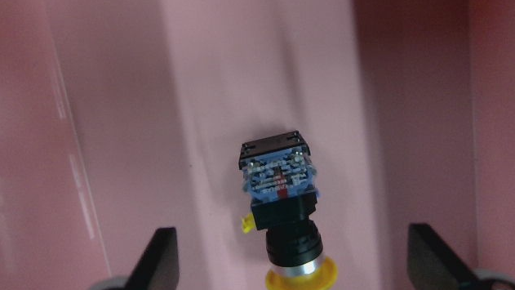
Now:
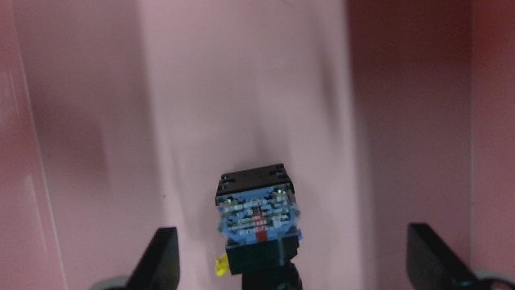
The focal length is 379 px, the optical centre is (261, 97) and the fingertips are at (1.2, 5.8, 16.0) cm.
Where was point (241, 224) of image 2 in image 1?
[263, 184]
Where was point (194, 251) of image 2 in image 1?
[220, 215]
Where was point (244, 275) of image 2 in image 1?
[269, 230]
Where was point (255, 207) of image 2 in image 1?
[275, 167]
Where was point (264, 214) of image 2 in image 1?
[284, 173]
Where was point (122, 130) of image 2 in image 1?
[149, 107]
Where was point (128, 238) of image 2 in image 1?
[160, 206]
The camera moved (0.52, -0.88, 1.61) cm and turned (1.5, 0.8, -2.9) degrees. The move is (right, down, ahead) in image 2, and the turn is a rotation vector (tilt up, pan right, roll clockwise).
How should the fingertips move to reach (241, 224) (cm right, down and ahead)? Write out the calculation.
Match in image 1: (263, 184)
Lens distortion: small
With the camera's turn undone = (263, 184) rotated by (-1.5, -0.8, 2.9) degrees = (253, 194)
Parallax in y = 194 − 224 = -30 px
Pixels from centre = 194 − 97 = 97 px
Depth = (focal length × move down − pixels from centre × move ahead) ÷ parallax = (379 × (-0.88) − 97 × 1.61) ÷ (-30) = (-333.52 − 156.17) ÷ (-30) = -489.69 ÷ (-30) = 16.3 cm
Right of the camera = (x − centre x) × depth ÷ focal length = (241 − 261) × 16.3 ÷ 379 = -0.9 cm
Down from the camera = (y − centre y) × depth ÷ focal length = (224 − 97) × 16.3 ÷ 379 = 5.5 cm
From the fingertips = (right, down, depth) − fingertips = (-0.9, 5.5, 16.3) − (1.2, 5.8, 16.0) = (-2.1, -0.3, 0.3) cm
Would the fingertips close on that exact spot? maybe
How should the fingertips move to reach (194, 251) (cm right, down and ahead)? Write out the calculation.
Match in image 1: (220, 215)
Lens distortion: small
With the camera's turn undone = (220, 215) rotated by (-1.5, -0.8, 2.9) degrees = (208, 224)
Parallax in y = 224 − 251 = -27 px
Pixels from centre = 224 − 97 = 127 px
Depth = (focal length × move down − pixels from centre × move ahead) ÷ parallax = (379 × (-0.88) − 127 × 1.61) ÷ (-27) = (-333.52 − 204.47) ÷ (-27) = -537.99 ÷ (-27) = 19.9 cm
Right of the camera = (x − centre x) × depth ÷ focal length = (194 − 261) × 19.9 ÷ 379 = -3.5 cm
Down from the camera = (y − centre y) × depth ÷ focal length = (251 − 97) × 19.9 ÷ 379 = 8.1 cm
From the fingertips = (right, down, depth) − fingertips = (-3.5, 8.1, 19.9) − (1.2, 5.8, 16.0) = (-4.7, 2.3, 3.9) cm
Would the fingertips close on that exact spot? no
